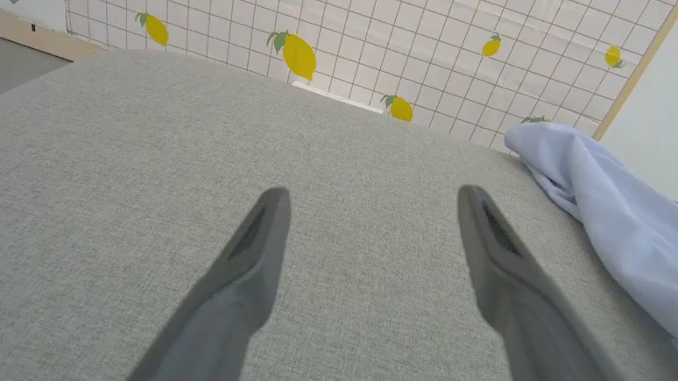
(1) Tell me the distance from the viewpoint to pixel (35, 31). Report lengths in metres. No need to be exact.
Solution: Depth: 1.08m.
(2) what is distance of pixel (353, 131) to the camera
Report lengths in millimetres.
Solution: Maybe 404mm.
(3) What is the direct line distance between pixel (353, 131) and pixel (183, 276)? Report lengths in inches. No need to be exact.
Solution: Looks like 9in.
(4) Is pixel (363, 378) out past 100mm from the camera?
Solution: Yep
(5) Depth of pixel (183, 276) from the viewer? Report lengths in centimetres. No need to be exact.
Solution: That's 23cm.
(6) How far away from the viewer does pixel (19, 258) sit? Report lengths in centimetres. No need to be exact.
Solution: Maybe 22cm.
